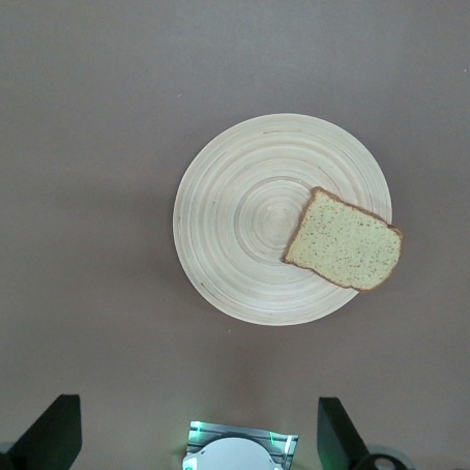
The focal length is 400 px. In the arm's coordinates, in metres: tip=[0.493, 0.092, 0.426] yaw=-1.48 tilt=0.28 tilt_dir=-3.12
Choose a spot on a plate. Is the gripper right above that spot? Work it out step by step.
Plate: at (245, 188)
Going straight down, the gripper lands at: (225, 188)
Error right in the image ≈ 0.028 m
Error up in the image ≈ -0.002 m
Image right, in the arm's axes = (cos(yaw), sin(yaw)) = (cos(-1.48), sin(-1.48)) = (0.091, -0.996)
Image up, in the arm's axes = (-sin(yaw), cos(yaw)) = (0.996, 0.091)
Move = error right × image right + error up × image up = 0.028 × (0.091, -0.996) + (-0.002) × (0.996, 0.091) = (0.001, -0.028) m
Target = tip + move = (0.493, 0.092) + (0.001, -0.028) = (0.494, 0.064) m
Length of the move = √(0.001² + (-0.028)²) = 0.028 m
Lined up (within 0.02 m)? 0.028 ≥ 0.02, so no
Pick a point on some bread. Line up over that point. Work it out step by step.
Bread: at (342, 242)
Going straight down, the gripper lands at: (225, 188)
Error right in the image ≈ 0.158 m
Error up in the image ≈ -0.070 m
Image right, in the arm's axes = (cos(yaw), sin(yaw)) = (cos(-1.48), sin(-1.48)) = (0.091, -0.996)
Image up, in the arm's axes = (-sin(yaw), cos(yaw)) = (0.996, 0.091)
Move = error right × image right + error up × image up = 0.158 × (0.091, -0.996) + (-0.070) × (0.996, 0.091) = (-0.055, -0.164) m
Target = tip + move = (0.493, 0.092) + (-0.055, -0.164) = (0.438, -0.072) m
Length of the move = √((-0.055)² + (-0.164)²) = 0.173 m
Lined up before moving (within 0.02 m)? 0.173 ≥ 0.02, so no
